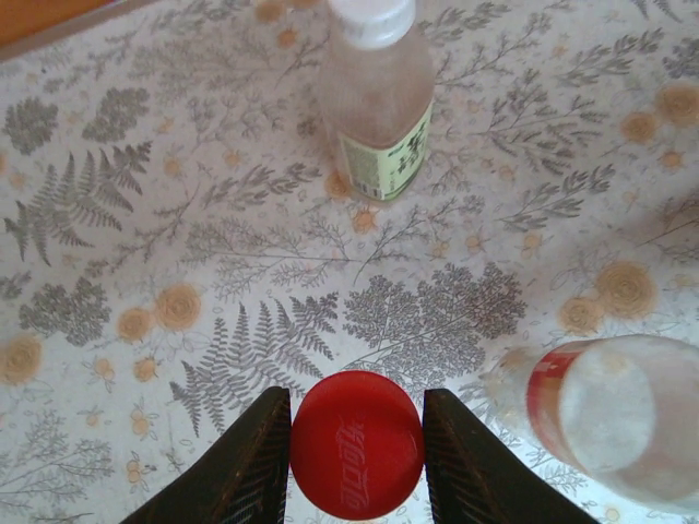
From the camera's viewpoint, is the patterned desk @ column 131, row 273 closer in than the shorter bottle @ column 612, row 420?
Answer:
No.
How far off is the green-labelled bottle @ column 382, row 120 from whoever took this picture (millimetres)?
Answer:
233
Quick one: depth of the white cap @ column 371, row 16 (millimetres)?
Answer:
174
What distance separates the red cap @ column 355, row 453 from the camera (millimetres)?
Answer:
86
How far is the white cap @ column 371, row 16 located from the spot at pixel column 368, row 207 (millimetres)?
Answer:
200
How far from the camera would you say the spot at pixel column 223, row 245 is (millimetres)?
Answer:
371
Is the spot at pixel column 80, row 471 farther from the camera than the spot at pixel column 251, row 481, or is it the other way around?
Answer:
spot at pixel column 80, row 471
